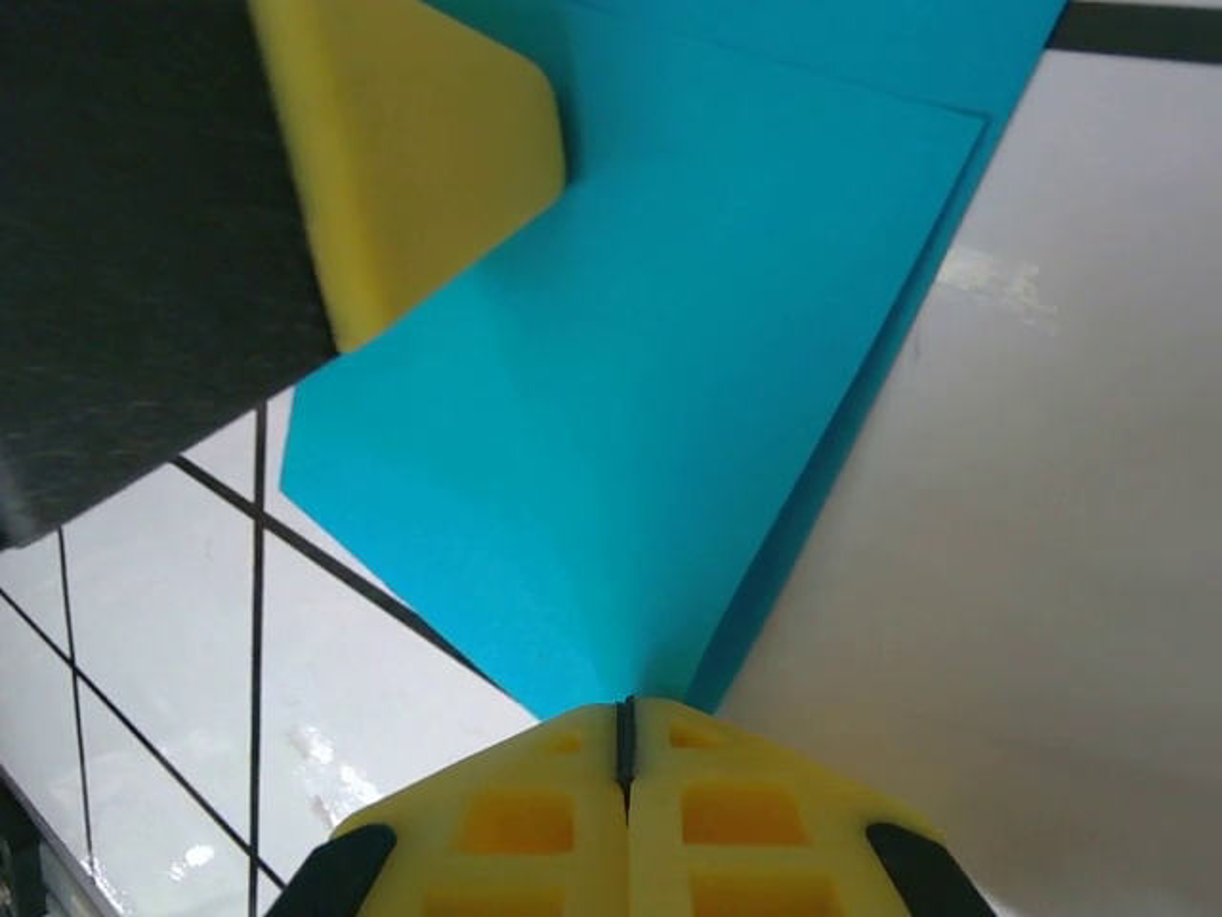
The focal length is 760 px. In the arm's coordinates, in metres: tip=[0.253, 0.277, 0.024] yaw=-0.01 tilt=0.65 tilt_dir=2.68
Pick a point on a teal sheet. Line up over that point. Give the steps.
Teal sheet: at (566, 453)
Going straight down, the gripper lands at: (680, 700)
Error right in the picture ~ -0.017 m
Error up in the picture ~ 0.033 m
Picture right, in the arm's axes = (cos(yaw), sin(yaw)) = (cos(-0.01), sin(-0.01)) = (1.000, -0.010)
Picture up, in the arm's axes = (-sin(yaw), cos(yaw)) = (0.010, 1.000)
Move = error right * picture right + error up * picture up = -0.017 * (1.000, -0.010) + 0.033 * (0.010, 1.000) = (-0.017, 0.033) m
Target = tip + move = (0.253, 0.277) + (-0.017, 0.033) = (0.236, 0.310) m
Distance to move = sqrt((-0.017)**2 + 0.033**2) = 0.037 m
Lined up to begin with (within 0.02 m)? 0.037 >= 0.02, so no
